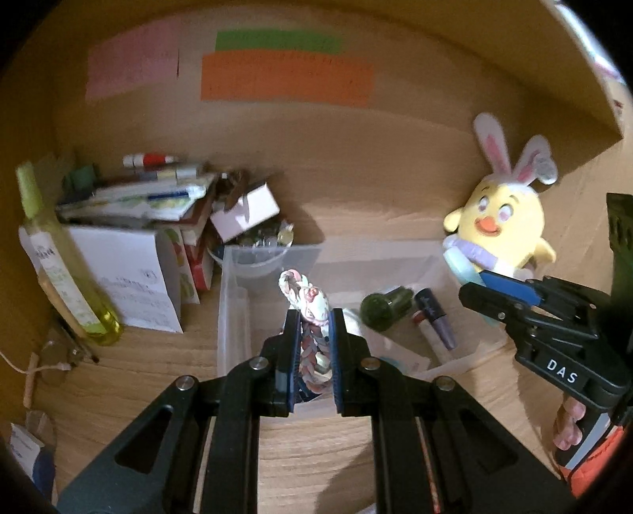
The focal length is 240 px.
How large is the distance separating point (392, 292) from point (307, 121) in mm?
224

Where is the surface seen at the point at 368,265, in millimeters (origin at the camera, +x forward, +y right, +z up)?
(287, 63, -13)

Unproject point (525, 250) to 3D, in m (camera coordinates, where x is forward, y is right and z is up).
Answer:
(0.261, 0.310, 0.007)

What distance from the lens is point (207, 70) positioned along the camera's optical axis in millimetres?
197

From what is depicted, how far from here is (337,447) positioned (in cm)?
16.3

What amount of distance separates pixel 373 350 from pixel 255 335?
4.84 inches

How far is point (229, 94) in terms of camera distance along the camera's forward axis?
0.737ft

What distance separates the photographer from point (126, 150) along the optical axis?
0.23 metres

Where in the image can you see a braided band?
(307, 301)

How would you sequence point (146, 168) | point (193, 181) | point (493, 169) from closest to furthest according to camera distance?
point (193, 181), point (146, 168), point (493, 169)

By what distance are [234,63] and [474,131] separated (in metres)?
0.36

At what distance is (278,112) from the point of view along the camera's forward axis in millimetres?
252

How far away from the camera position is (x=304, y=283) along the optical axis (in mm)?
143

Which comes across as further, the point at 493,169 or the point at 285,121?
the point at 493,169

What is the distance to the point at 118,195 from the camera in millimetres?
178

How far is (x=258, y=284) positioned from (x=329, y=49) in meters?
0.29

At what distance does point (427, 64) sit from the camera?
224mm

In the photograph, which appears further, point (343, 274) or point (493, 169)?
point (493, 169)
